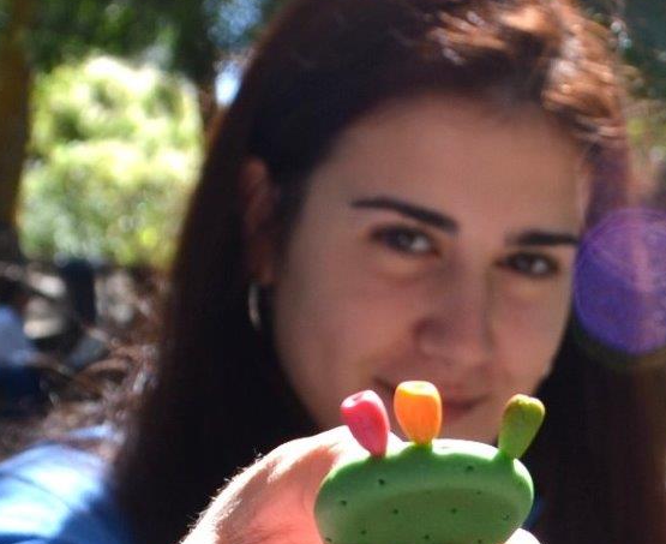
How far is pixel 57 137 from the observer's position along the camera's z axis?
98.1ft

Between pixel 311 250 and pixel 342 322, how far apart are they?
0.11 m

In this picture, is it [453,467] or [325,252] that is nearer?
[453,467]

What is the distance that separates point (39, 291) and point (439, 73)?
10.3 metres

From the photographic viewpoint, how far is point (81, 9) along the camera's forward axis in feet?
19.5

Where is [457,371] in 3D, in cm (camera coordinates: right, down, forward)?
(12, 9, 162)

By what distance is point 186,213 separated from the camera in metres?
1.95

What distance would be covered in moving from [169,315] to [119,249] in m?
28.4

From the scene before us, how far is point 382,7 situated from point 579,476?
23.1 inches

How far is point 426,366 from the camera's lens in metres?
1.62

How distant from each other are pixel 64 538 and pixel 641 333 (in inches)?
35.4

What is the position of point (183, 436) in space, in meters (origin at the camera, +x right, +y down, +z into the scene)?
(-0.15, 0.16, 1.75)

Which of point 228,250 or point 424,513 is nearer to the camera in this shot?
point 424,513

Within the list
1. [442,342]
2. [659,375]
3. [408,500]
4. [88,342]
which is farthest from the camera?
[88,342]

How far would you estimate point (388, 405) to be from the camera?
5.39 feet

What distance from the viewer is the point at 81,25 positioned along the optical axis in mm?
6268

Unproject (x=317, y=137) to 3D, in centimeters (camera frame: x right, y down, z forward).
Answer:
(-2, -13, 178)

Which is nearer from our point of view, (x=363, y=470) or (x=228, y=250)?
(x=363, y=470)

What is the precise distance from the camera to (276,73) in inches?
72.9

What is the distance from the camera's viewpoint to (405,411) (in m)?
0.86

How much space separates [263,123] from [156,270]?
53 centimetres

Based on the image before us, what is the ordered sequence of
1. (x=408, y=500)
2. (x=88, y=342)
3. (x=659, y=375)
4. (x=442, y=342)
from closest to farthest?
(x=408, y=500) < (x=442, y=342) < (x=659, y=375) < (x=88, y=342)

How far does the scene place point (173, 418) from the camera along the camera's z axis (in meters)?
1.77
